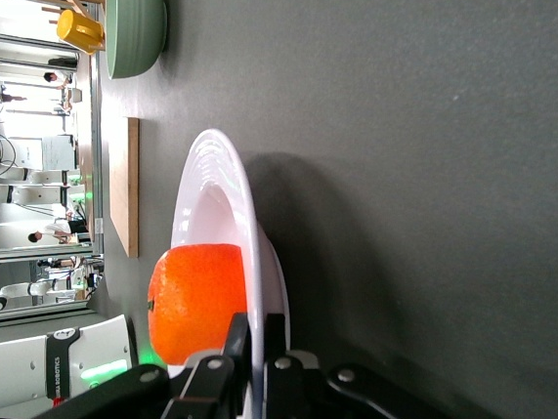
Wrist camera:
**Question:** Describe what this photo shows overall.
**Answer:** The view is turned on its side and shows an orange in a pale oval dish, with black gripper fingers at the dish's edge. A green bowl, a wooden board and a yellow mug are also in view. In the background there is a bright room with people and white robotic equipment.

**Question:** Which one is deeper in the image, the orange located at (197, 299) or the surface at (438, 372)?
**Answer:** orange located at (197, 299)

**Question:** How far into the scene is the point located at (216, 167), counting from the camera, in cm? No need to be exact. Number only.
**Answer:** 21

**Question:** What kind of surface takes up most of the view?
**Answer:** A plain dark grey tabletop.

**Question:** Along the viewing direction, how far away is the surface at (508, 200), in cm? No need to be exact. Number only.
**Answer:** 10

